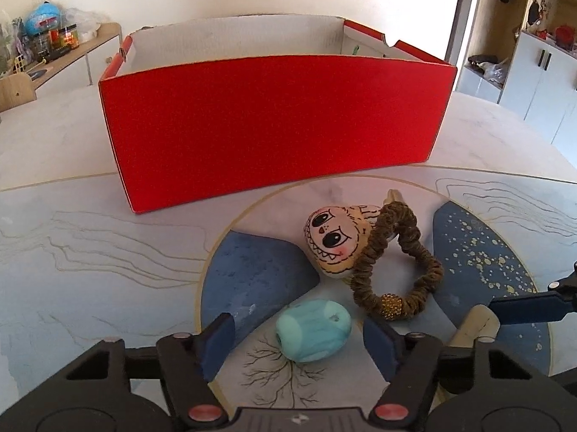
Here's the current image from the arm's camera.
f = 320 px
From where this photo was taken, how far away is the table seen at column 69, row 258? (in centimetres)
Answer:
19 centimetres
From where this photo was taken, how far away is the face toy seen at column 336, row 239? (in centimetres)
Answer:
18 centimetres
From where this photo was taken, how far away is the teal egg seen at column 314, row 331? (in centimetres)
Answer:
15 centimetres
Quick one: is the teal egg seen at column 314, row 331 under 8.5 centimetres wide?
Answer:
yes
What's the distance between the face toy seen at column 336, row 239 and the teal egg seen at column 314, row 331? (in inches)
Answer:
2 inches
